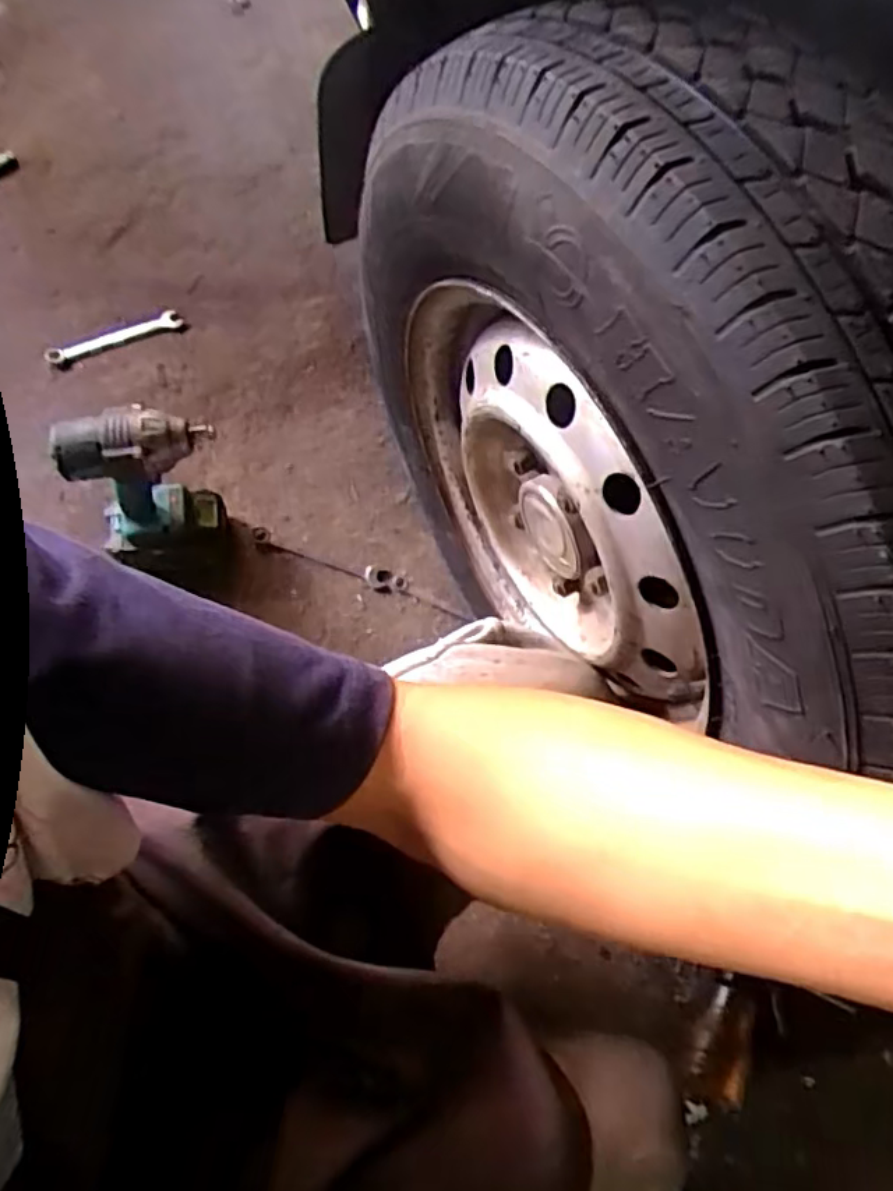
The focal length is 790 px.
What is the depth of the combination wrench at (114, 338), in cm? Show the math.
Edges: (45, 360), (183, 318)
Real size across the view ≈ 20.0 cm
Apparent size = √((183 - 45)² + (360 - 318)²) = 144 px
Distance from the camera = focal length · real size / apparent size = 790 · 20.0 / 144 = 109.7 cm
